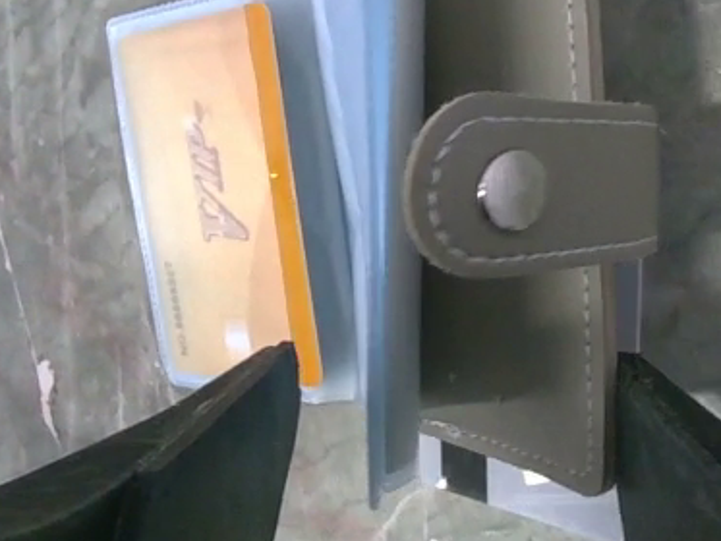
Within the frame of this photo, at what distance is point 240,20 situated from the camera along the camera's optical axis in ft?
0.547

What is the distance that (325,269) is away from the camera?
0.555 feet

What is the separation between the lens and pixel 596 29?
0.395 feet

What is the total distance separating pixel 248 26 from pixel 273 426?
0.079 metres

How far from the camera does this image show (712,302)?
0.142 meters

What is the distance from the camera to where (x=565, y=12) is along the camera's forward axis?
0.395ft

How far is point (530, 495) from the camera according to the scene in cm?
17.7

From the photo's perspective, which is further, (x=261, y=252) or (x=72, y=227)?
(x=72, y=227)

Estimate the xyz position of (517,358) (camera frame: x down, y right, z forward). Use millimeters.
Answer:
(15, 26, 137)

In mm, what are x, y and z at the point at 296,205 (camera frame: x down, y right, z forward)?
(-13, -12, 168)

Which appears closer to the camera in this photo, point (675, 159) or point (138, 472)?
point (138, 472)

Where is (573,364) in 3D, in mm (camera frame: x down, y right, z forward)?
(15, 34, 129)

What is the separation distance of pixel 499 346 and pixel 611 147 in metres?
0.041

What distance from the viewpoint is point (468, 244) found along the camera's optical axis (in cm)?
10.3

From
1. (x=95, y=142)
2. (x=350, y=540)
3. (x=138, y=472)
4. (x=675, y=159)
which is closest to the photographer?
(x=138, y=472)

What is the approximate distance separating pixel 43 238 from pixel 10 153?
31 mm

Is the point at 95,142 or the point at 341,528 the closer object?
the point at 341,528

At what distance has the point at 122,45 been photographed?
7.58 inches

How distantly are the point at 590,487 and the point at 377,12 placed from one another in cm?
8.2

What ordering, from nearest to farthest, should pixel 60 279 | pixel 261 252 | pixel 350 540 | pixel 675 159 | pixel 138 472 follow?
pixel 138 472 < pixel 675 159 < pixel 261 252 < pixel 350 540 < pixel 60 279

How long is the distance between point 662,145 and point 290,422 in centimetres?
8.0

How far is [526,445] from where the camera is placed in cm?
13.9

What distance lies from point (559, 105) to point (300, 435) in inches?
5.62
